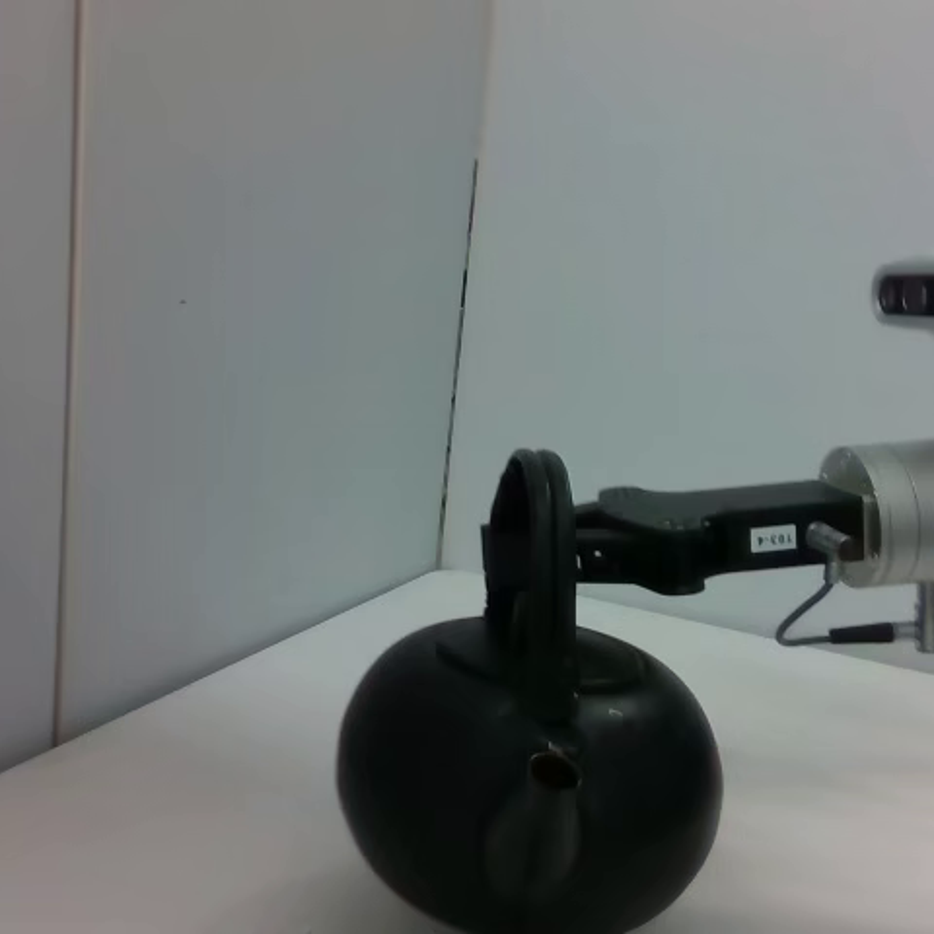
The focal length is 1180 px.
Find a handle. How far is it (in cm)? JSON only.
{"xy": [541, 608], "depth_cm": 36.9}
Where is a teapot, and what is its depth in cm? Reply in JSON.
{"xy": [528, 767], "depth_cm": 35.3}
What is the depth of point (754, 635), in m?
0.830
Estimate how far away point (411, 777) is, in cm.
36.9
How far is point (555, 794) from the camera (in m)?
0.350
